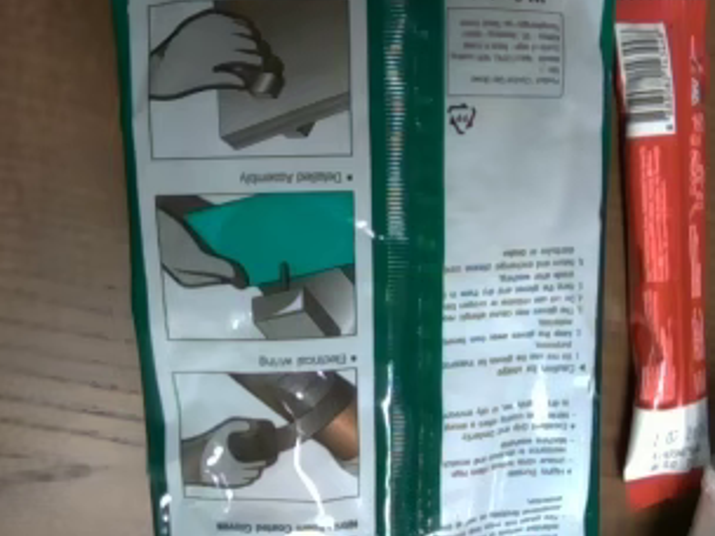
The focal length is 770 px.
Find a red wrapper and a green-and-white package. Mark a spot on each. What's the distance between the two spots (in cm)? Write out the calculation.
Red wrapper: at (662, 19), depth ~ 22.0 cm
Green-and-white package: at (368, 64), depth ~ 19.4 cm
Difference in the image plane ~ 8.8 cm
Depth difference = 22.0 - 19.4 = 2.6 cm
Total distance = sqrt(difference in the image plane**2 + depth difference**2) = sqrt(8.8**2 + 2.6**2) = 9.2 cm
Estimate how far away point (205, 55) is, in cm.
18.9
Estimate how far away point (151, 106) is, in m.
0.19
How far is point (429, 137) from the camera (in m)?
0.20
